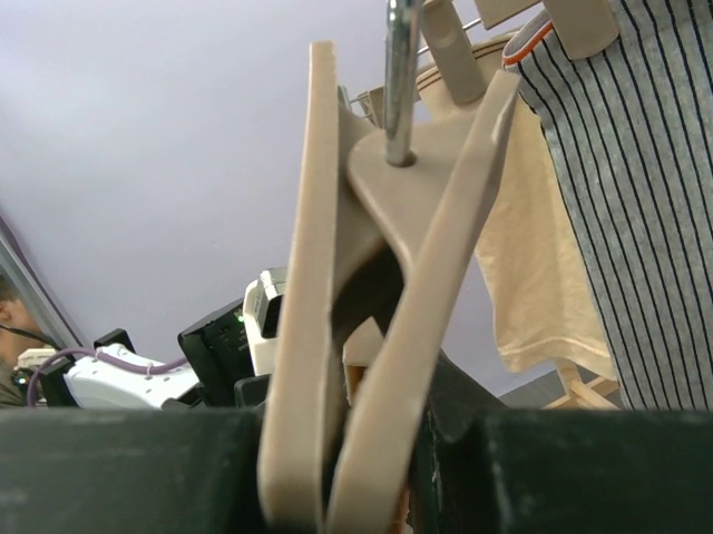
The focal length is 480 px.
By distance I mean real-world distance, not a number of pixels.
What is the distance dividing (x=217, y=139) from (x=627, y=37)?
63.9 centimetres

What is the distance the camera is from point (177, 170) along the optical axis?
74.1 centimetres

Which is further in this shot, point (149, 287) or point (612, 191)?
point (149, 287)

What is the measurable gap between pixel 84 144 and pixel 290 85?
1.032 feet

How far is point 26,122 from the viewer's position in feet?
2.40

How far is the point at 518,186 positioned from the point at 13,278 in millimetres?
771

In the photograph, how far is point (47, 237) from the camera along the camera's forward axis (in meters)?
0.77

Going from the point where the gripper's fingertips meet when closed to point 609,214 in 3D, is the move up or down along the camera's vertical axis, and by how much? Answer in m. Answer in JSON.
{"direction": "up", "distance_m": 0.045}

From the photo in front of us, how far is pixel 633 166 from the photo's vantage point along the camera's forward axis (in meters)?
0.20

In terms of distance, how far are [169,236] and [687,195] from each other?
70.8cm

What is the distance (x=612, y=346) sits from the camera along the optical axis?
243 mm

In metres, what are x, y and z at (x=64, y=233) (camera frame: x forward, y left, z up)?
(0.762, 0.441, 0.051)

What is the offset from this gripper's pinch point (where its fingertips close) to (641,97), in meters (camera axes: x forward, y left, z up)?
(0.039, -0.107, 0.089)

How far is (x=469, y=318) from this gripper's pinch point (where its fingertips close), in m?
0.68

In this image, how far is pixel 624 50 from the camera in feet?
0.60

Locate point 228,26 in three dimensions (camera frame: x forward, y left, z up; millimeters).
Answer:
(696, 178, 340)

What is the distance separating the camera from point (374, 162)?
0.09 metres

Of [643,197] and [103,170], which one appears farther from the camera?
[103,170]

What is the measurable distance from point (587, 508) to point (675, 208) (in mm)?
218

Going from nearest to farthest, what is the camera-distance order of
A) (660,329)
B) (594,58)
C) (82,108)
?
(594,58) < (660,329) < (82,108)

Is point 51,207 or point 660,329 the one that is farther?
point 51,207

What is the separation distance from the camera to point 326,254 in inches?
2.87

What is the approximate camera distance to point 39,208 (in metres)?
0.76

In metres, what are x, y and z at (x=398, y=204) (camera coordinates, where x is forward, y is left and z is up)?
(0.083, -0.007, 0.011)

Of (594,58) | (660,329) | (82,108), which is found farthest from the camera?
(82,108)

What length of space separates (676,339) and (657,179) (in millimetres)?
87

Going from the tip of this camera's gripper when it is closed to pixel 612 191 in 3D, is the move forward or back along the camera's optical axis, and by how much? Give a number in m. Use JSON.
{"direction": "forward", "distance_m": 0.062}
